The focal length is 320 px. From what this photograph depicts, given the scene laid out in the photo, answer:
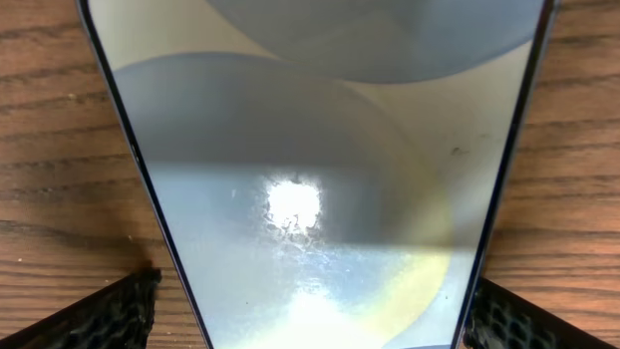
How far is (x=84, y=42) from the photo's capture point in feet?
0.203

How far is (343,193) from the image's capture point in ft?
0.253

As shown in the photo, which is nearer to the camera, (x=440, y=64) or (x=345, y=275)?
(x=440, y=64)

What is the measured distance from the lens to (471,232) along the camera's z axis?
8.3 cm

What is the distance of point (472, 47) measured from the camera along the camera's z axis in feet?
0.199

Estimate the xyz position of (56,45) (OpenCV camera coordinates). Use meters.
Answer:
(-0.049, -0.025, 0.062)

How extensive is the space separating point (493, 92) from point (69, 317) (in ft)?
0.323

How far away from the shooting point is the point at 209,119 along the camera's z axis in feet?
0.225

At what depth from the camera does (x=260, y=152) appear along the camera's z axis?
0.072 m

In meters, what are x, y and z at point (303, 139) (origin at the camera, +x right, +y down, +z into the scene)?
(-0.001, -0.008, 0.070)

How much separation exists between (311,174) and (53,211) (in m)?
0.068

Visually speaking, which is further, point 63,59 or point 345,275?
point 345,275

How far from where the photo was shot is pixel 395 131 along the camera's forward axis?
69 millimetres

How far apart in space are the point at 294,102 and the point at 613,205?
0.083 metres

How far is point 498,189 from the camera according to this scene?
0.253ft

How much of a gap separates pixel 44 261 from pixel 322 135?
0.290 feet

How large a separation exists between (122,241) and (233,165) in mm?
42

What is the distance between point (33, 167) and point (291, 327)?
0.082 m

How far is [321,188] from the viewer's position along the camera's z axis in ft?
0.251

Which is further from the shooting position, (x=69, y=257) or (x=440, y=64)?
(x=69, y=257)

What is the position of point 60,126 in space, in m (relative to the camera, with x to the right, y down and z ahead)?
(-0.055, -0.011, 0.071)
